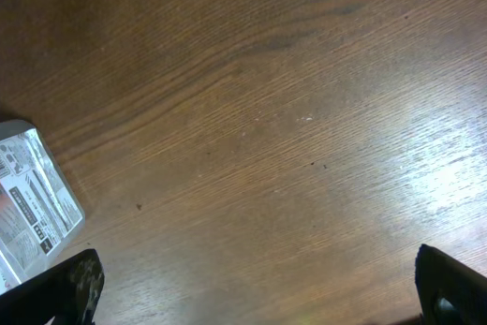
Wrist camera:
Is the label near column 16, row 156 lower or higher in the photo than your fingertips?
higher
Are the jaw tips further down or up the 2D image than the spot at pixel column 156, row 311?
up
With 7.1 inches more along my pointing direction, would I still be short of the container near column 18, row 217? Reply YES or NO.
NO
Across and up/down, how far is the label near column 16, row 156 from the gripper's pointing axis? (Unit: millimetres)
left: 177, down: 25
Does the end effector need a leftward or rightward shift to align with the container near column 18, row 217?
left
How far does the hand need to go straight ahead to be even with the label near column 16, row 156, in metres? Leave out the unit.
0.135
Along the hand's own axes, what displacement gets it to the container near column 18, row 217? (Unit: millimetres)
left: 158, down: 54, forward: 97
